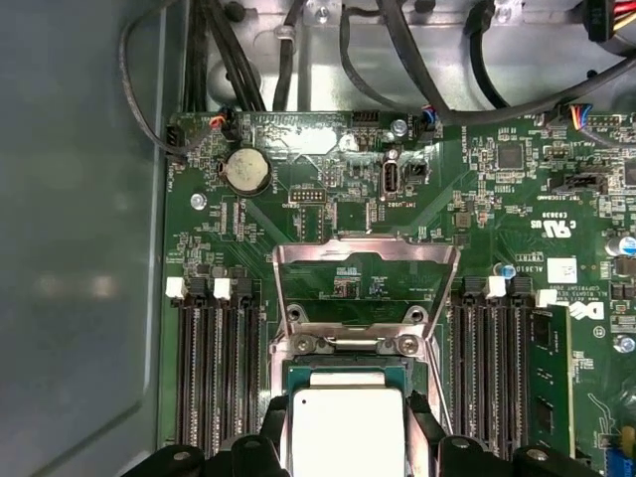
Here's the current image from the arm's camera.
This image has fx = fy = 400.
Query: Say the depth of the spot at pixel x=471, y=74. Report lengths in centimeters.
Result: about 19.9 centimeters
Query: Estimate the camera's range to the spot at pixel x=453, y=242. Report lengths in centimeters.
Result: about 18.1 centimeters
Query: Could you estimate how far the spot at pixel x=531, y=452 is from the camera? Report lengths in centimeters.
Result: about 10.1 centimeters
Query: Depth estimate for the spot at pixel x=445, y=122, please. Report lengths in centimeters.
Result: about 18.5 centimeters
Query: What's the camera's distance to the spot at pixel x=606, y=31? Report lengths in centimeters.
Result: about 15.3 centimeters
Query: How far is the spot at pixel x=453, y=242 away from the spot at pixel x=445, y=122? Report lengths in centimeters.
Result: about 5.7 centimeters
